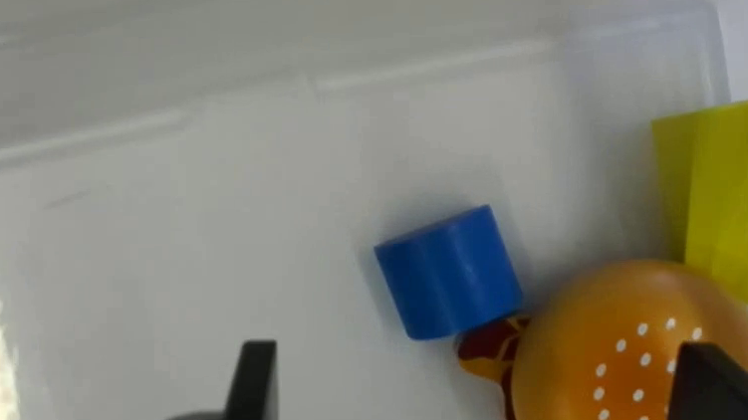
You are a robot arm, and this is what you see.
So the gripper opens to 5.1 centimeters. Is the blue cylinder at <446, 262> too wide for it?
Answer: nope
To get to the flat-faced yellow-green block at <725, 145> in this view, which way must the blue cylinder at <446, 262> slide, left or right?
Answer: right
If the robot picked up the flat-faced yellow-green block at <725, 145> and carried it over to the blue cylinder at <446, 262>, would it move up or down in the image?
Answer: down
